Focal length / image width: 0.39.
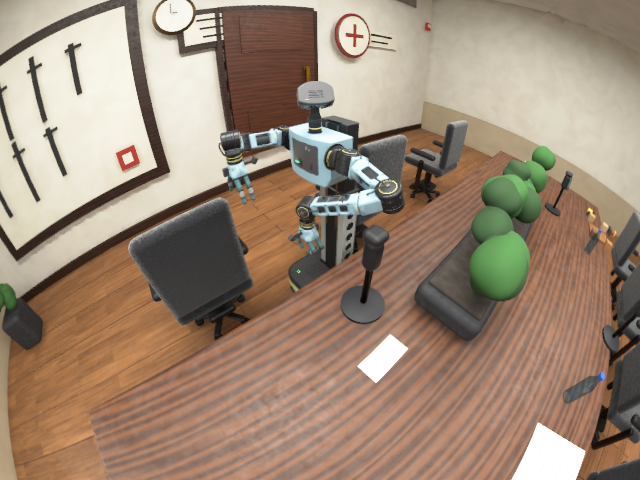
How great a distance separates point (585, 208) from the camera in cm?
159.5

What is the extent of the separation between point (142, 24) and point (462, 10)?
18.121 feet

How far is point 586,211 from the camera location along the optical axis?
5.093 ft

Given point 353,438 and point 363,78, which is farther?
point 363,78

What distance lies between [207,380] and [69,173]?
259.2cm

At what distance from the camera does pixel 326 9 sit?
2430 millimetres

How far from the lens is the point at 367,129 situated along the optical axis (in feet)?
14.094

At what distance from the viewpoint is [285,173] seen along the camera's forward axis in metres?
3.459

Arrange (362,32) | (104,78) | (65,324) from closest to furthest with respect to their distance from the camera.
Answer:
(104,78) < (65,324) < (362,32)

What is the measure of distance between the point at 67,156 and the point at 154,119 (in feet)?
3.398

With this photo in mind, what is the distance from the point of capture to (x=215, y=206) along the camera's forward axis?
39.31 inches

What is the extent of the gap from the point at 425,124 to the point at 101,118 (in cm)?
614.5

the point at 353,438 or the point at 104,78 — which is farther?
the point at 104,78

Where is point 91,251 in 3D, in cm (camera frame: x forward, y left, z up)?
(214.5, 276.5, -13.9)

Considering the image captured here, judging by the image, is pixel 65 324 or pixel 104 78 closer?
pixel 104 78

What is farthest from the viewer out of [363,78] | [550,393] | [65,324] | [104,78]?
[363,78]

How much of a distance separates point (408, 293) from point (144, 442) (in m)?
1.203

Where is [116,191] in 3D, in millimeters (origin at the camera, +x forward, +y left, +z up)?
(2079, 2227, 531)

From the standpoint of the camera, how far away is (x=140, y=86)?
5.594 ft

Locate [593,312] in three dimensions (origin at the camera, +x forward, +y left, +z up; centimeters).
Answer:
(77.7, -158.1, -41.9)

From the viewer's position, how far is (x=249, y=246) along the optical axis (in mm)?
2343

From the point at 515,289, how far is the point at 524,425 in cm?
56.0

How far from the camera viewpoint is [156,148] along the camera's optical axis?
7.174ft
